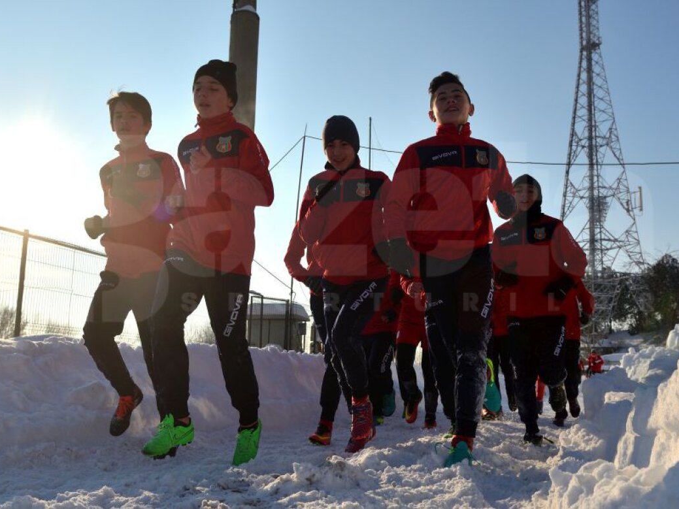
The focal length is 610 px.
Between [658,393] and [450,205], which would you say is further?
[450,205]

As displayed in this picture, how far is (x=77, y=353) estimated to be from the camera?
4699 mm

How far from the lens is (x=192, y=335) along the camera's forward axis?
33.1 feet

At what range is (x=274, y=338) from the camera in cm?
1532

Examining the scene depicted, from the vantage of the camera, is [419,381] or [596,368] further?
[596,368]

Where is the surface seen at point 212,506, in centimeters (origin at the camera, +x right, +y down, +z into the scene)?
(-51, 100, 244)

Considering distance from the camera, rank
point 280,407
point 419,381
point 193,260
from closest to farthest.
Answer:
point 193,260 < point 280,407 < point 419,381

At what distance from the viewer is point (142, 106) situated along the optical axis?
4314 mm

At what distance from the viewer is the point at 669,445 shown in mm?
2066

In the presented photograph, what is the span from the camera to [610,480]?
1.93 metres

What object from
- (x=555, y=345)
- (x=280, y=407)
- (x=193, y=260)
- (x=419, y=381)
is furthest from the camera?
(x=419, y=381)

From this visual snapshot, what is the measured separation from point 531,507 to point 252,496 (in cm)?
114

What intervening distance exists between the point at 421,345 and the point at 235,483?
3755mm

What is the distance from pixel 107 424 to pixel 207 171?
1.86m

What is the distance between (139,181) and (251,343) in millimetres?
9659

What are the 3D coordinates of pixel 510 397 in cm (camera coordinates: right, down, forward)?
(211, 177, 759)

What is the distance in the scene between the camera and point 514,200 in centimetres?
380

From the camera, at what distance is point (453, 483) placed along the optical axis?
2740 mm

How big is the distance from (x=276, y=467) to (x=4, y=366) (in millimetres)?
2109

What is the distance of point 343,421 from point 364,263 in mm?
2360

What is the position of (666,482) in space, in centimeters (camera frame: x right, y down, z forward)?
(90, 63, 169)

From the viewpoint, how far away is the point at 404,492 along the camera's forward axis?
2597mm

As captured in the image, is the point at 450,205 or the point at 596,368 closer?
the point at 450,205
